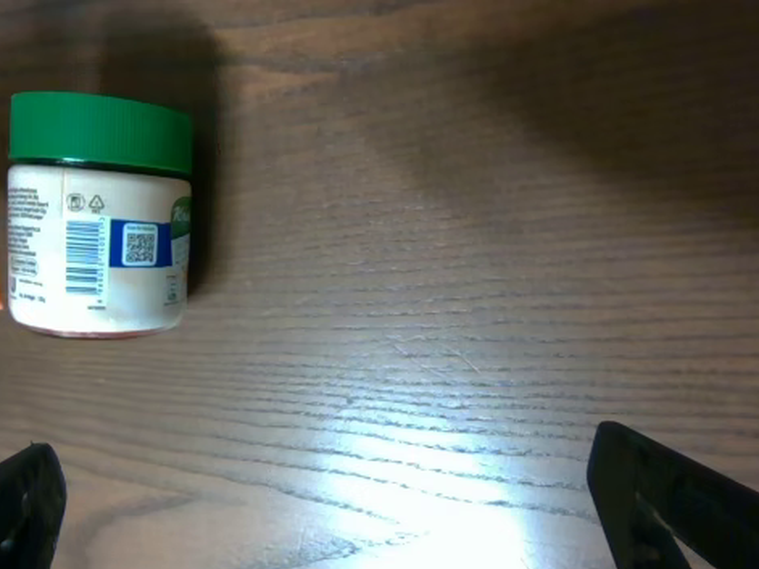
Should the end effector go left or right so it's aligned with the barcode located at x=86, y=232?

Left.

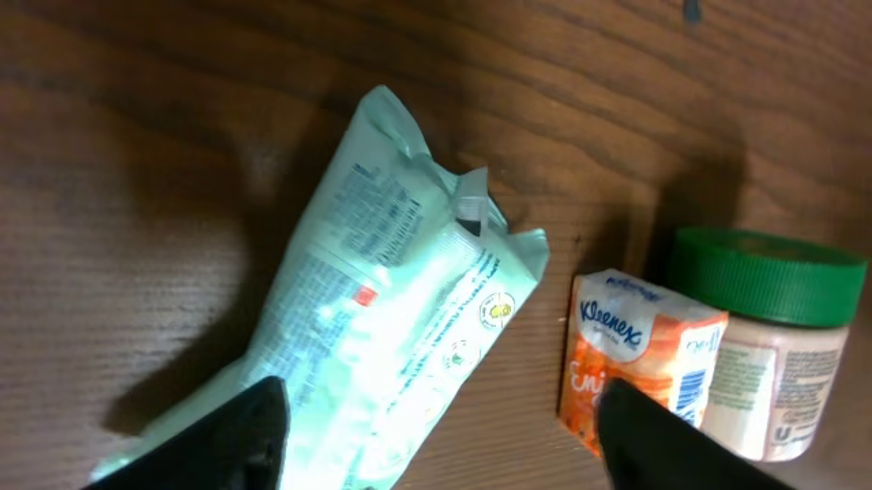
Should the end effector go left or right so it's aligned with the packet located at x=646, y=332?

Right.

